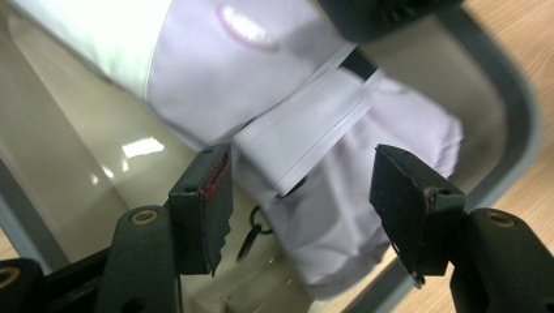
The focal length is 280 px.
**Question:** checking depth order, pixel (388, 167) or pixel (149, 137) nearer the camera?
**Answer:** pixel (388, 167)

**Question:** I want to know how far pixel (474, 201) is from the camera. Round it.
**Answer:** 11 centimeters

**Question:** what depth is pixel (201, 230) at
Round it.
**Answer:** 7 centimeters

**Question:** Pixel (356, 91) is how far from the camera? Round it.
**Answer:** 13 centimeters

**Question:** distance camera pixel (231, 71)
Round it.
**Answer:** 11 centimeters

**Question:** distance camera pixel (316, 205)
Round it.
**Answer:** 12 centimeters

